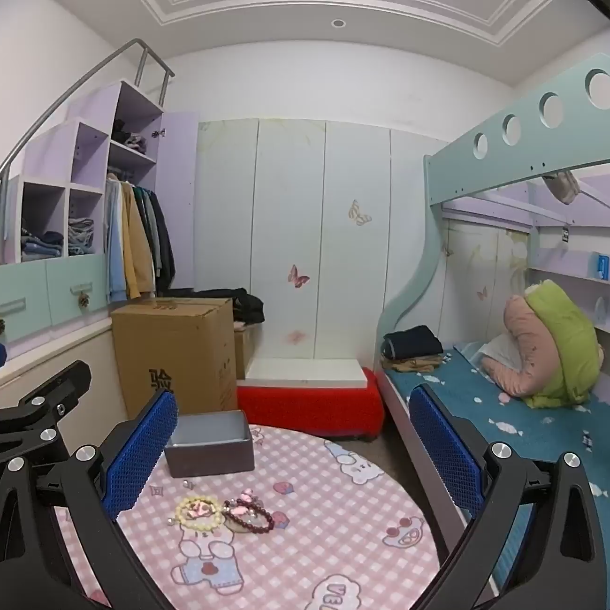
**Question:** Measured side to side, is the white board at column 288, row 194 larger than 0.7 m? Write 1 for yes and 0 for no.
**Answer:** 0

**Question:** Estimate how far from the lens the grey metal box at column 215, row 454 is. Use a full sentence.
**Answer:** The camera is separated from the grey metal box at column 215, row 454 by 0.402 m.

**Question:** At what distance from the camera does the tall cardboard box at column 176, row 346 appear? Use a full sentence.
**Answer:** The depth at the tall cardboard box at column 176, row 346 is 1.006 m.

**Question:** what depth is the white board at column 288, row 194 at
Use a full sentence.
**Answer:** From where the picture was taken, the white board at column 288, row 194 is about 1.577 m away.

